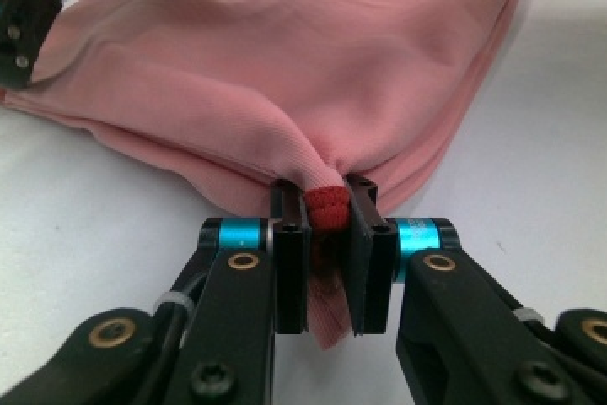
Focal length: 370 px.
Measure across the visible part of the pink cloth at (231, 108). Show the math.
True span ≈ 19.0 cm
Edge pixels: (17, 108), (466, 108)
Span in the image = 466 − 17 = 449 px
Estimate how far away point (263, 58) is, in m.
0.150
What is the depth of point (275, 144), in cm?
10.0
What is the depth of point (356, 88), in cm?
13.6
